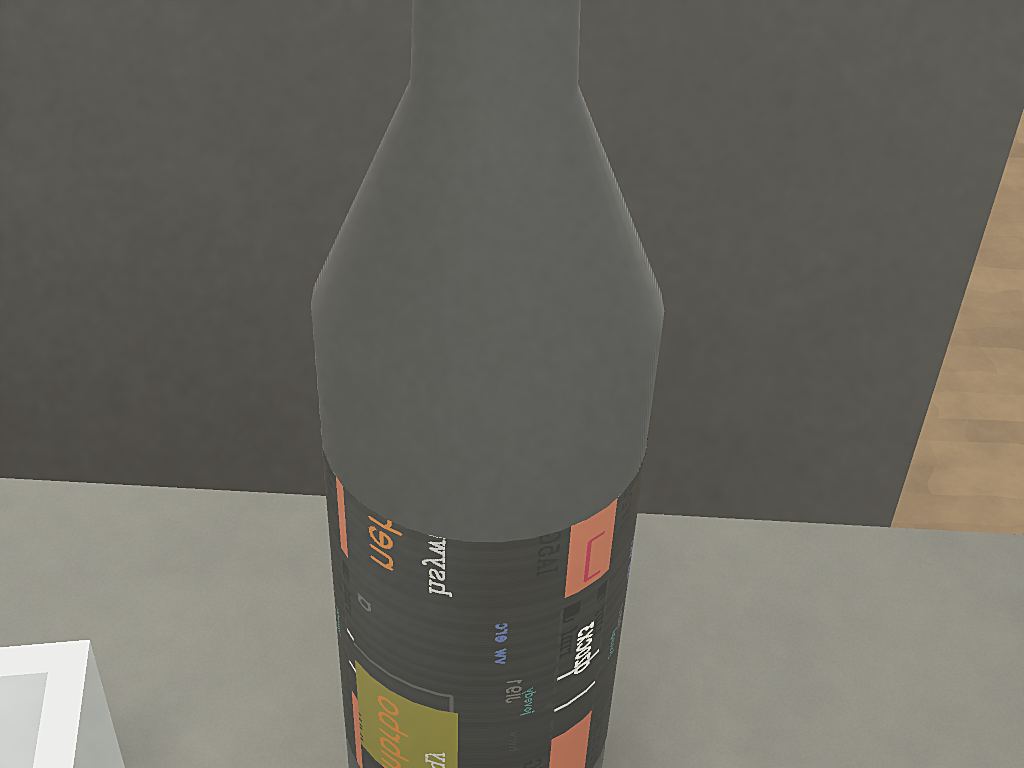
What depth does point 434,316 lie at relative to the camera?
0.820 ft

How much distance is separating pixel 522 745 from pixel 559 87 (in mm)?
170

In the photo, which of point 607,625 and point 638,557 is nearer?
point 607,625

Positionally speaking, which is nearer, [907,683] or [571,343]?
[571,343]

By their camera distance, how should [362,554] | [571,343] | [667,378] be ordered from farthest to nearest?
[667,378], [362,554], [571,343]

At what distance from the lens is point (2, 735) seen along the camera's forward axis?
1.159 ft

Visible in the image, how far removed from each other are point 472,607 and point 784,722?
176mm

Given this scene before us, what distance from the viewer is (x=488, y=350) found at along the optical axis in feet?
0.822

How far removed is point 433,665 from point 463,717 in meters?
0.020

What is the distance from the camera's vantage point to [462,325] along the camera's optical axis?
0.818ft

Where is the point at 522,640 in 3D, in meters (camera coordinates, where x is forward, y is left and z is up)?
(0.300, -0.002, -0.059)

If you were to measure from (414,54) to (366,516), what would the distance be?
0.332 ft

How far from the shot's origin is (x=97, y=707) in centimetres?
35.2

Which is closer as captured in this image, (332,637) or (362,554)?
(362,554)

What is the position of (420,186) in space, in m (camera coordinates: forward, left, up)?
(0.245, 0.017, 0.037)

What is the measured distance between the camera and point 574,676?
0.320 metres

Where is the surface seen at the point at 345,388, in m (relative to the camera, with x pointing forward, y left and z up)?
(0.267, 0.034, -0.001)

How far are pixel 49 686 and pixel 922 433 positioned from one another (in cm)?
127.6

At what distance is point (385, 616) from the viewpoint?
0.996 ft

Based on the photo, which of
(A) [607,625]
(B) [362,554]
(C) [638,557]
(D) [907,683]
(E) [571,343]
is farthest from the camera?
(C) [638,557]

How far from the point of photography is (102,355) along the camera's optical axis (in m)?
0.818

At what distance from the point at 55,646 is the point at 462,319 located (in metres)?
0.168

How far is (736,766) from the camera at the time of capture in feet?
1.350
